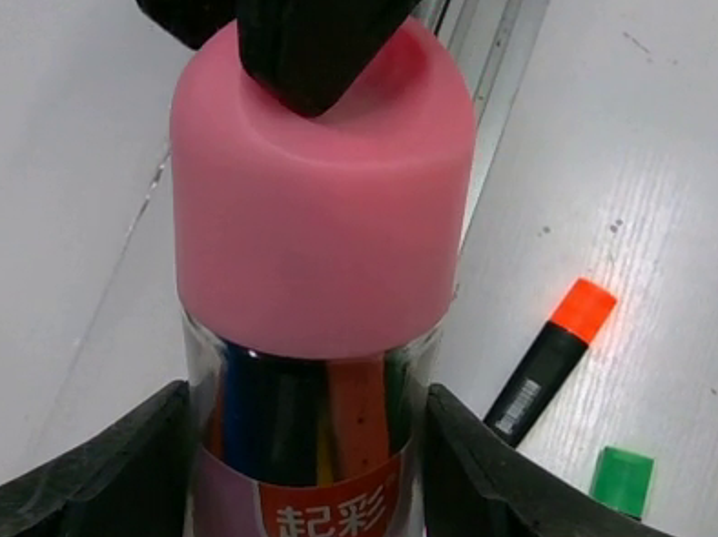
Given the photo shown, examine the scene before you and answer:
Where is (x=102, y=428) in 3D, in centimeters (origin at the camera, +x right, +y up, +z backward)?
(-16.2, -10.1, -44.2)

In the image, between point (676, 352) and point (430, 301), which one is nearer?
point (430, 301)

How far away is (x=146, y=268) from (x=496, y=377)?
0.238 m

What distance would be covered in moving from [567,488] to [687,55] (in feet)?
1.464

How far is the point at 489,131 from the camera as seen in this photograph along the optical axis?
471mm

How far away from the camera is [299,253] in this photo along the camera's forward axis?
0.086 meters

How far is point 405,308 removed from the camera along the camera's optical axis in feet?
0.315

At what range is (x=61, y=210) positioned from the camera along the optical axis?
50.2cm

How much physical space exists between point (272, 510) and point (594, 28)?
45.3cm

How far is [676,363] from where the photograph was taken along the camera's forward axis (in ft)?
1.325

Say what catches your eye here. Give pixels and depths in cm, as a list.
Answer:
- pink cap [319,204]: 8.3 cm

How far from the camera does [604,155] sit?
1.483 ft

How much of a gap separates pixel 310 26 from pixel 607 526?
0.062m

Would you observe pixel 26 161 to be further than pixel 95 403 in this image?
Yes

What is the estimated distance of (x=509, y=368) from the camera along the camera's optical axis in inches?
16.44

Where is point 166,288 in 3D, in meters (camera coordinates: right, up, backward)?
(-0.126, -0.013, -0.466)

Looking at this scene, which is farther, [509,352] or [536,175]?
[536,175]

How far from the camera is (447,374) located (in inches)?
16.64
